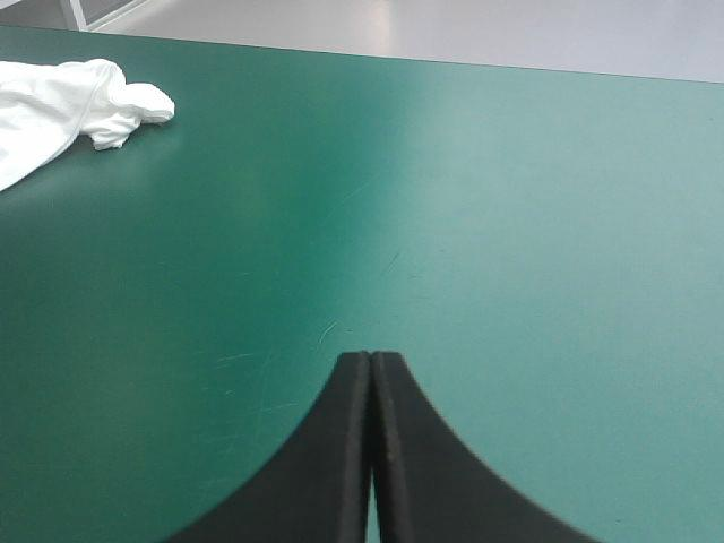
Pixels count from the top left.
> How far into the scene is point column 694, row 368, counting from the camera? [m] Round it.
0.34 m
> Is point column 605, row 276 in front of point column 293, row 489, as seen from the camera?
no
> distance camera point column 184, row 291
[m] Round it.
0.40 m
